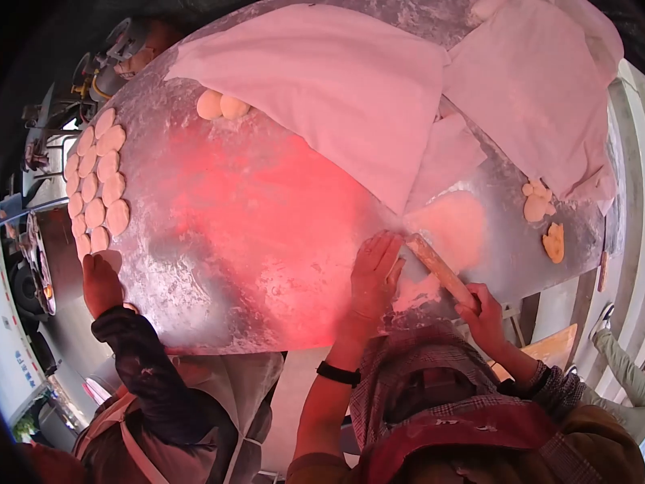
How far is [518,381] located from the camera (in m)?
0.26

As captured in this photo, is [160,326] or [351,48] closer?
[351,48]

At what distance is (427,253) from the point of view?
13.40 inches

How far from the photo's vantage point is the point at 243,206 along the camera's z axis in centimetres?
45.6

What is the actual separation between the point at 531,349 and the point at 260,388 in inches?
41.97

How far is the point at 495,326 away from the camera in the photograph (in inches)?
12.25

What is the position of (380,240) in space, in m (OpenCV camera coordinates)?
(0.096, -0.002, 0.402)

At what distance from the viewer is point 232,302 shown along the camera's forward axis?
1.641 feet

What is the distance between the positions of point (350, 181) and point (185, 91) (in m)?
0.44

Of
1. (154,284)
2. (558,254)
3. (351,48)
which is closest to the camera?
(351,48)

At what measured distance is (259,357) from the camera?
31.72 inches

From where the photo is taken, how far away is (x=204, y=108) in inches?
15.78

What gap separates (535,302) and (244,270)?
1.44m

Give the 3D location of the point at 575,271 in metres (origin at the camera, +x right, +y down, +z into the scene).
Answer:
(0.602, 0.059, 0.352)

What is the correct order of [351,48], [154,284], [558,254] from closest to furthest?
[351,48] → [558,254] → [154,284]

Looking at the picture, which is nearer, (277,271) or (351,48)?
(351,48)

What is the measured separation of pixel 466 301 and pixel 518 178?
0.881ft

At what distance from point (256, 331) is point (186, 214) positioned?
11.76 inches

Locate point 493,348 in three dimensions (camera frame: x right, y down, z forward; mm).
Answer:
(267, 167, 295)

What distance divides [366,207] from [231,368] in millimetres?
636

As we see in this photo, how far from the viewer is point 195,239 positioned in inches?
19.25

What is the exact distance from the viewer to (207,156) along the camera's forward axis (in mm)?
448

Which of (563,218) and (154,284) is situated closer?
(563,218)
